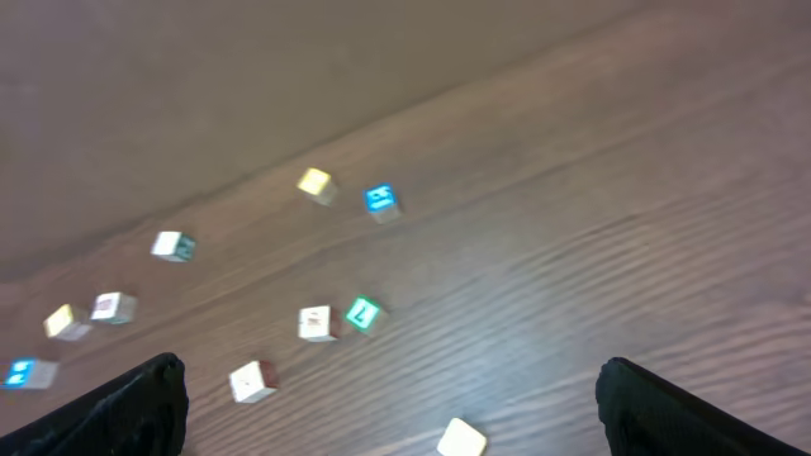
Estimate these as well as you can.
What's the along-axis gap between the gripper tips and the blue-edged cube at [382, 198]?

35.7 centimetres

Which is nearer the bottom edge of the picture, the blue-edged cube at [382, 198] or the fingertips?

the fingertips

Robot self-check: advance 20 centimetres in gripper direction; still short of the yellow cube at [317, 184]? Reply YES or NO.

YES

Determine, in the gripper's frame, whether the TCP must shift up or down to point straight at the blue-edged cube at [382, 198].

down

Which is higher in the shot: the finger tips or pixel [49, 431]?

the finger tips

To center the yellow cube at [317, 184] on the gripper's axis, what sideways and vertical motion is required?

10.3 centimetres left, 8.6 centimetres down

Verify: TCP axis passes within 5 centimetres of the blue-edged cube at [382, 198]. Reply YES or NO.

NO

